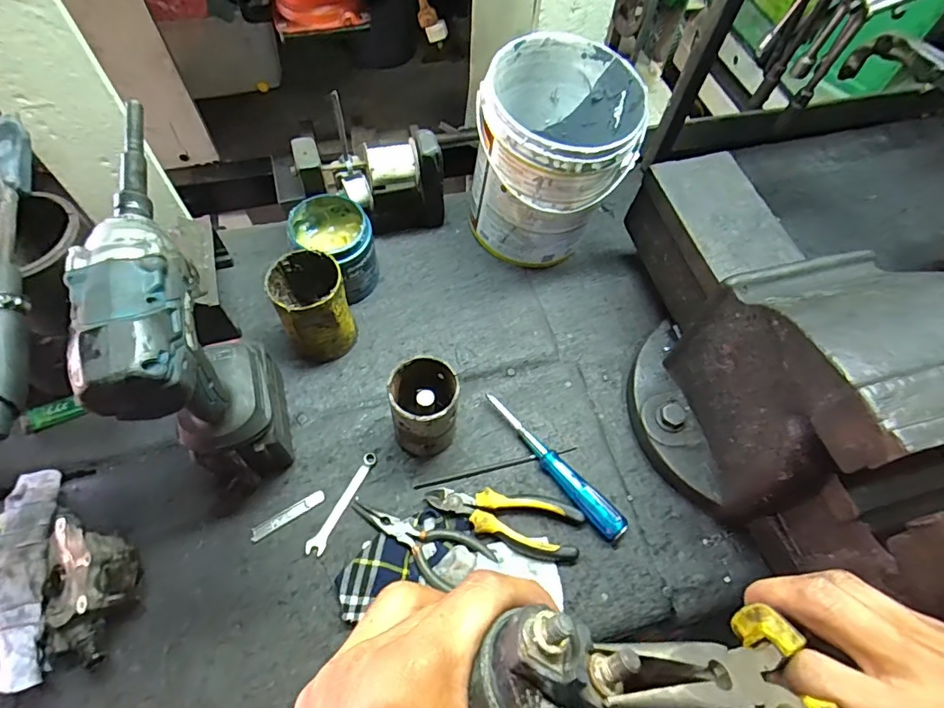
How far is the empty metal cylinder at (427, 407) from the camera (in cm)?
51.6
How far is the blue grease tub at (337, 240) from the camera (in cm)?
61.6
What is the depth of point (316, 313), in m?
0.532
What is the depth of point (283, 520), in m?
0.518
